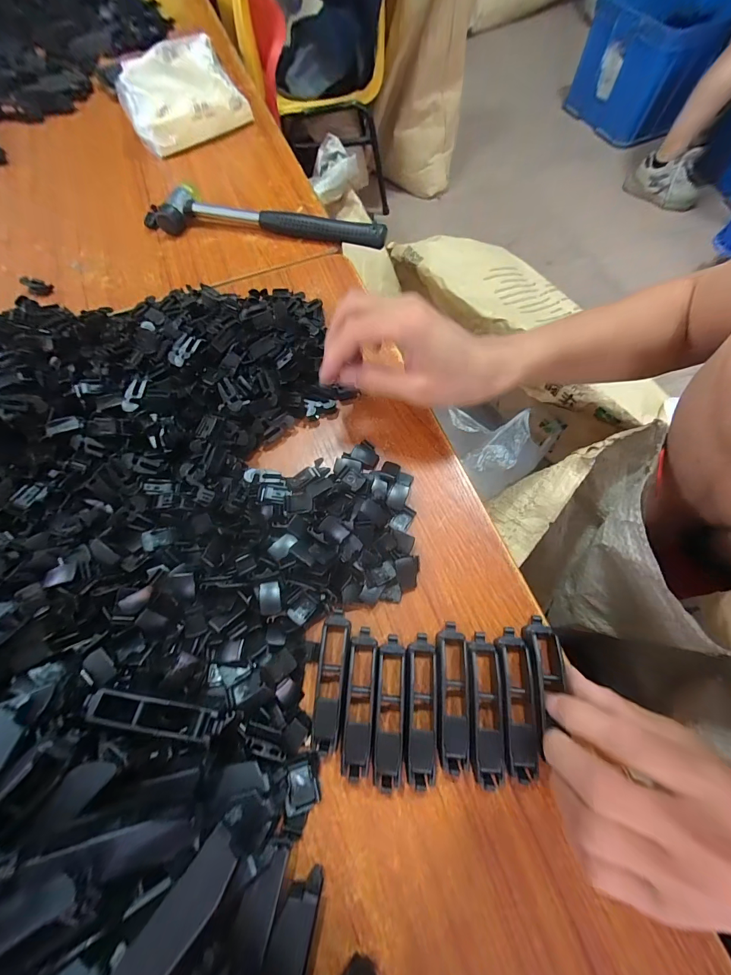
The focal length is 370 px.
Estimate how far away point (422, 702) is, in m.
0.205
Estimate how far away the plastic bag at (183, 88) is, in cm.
44.3
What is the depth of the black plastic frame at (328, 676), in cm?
22.0
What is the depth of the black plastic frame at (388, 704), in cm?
21.3
